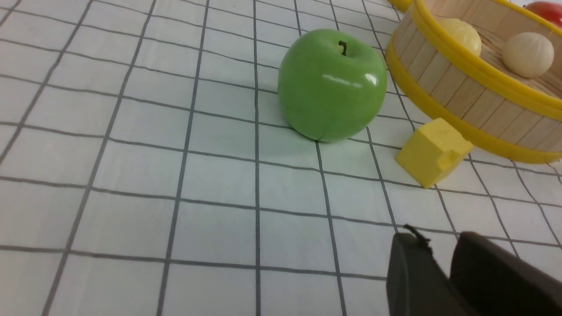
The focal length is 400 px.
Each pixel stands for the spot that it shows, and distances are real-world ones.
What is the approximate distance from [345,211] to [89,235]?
153 millimetres

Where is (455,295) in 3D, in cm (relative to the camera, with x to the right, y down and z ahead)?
(3.8, 2.9, 8.8)

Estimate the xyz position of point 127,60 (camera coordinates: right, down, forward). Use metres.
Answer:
(-0.119, -0.079, 0.305)

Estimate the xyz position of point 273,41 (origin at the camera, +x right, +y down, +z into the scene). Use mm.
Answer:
(-9, -118, 387)

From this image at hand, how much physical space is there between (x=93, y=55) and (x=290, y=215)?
19.1 centimetres

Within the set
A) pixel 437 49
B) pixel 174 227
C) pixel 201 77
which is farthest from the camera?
pixel 437 49

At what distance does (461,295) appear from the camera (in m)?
0.106

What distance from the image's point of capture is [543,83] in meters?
0.449

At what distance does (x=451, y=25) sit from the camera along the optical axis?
37.4cm

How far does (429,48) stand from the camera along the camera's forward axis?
359 millimetres

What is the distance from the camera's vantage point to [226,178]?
255mm

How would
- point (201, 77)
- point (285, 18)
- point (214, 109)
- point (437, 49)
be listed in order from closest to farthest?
point (214, 109) < point (201, 77) < point (437, 49) < point (285, 18)

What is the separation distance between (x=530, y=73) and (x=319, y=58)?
1.006 ft

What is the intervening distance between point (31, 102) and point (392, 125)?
0.273 m

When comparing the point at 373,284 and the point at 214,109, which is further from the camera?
the point at 214,109

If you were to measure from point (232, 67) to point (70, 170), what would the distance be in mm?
160

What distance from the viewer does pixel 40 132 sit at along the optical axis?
0.781ft

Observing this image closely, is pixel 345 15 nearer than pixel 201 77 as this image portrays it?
No

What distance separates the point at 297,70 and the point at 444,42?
154 mm

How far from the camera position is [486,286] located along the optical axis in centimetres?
9.5

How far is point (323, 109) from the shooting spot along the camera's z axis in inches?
10.73

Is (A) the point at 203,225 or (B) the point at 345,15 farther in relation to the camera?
(B) the point at 345,15

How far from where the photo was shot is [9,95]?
0.250 metres
